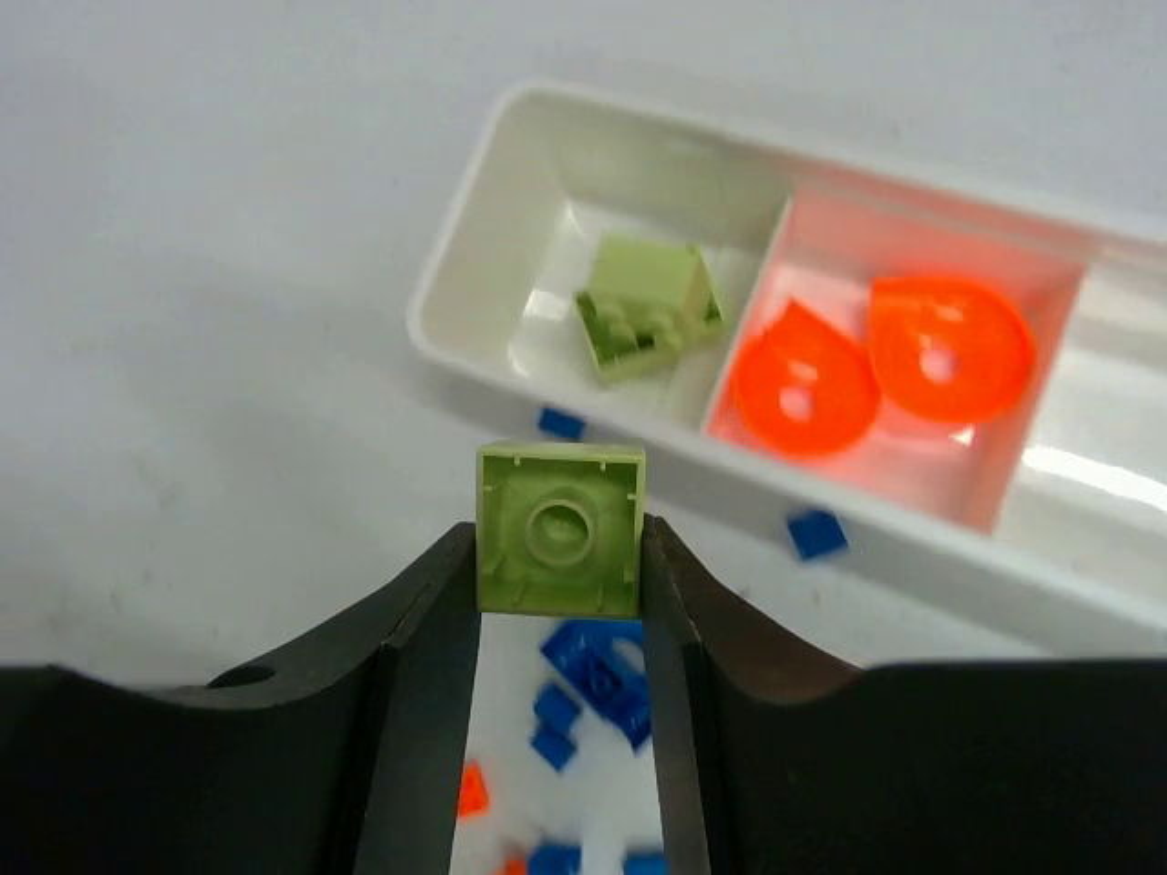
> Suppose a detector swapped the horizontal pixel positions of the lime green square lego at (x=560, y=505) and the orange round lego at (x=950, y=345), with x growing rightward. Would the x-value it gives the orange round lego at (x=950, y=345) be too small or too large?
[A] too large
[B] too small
[B] too small
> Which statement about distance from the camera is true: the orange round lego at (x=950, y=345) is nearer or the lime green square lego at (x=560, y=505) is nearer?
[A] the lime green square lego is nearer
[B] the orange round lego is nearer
[A] the lime green square lego is nearer
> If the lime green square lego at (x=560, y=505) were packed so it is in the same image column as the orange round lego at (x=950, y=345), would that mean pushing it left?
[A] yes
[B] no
[B] no
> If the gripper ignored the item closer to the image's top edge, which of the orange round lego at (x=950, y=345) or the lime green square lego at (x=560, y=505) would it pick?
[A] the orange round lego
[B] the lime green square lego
[B] the lime green square lego
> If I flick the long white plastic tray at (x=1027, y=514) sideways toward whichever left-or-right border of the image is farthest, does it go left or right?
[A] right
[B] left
[B] left
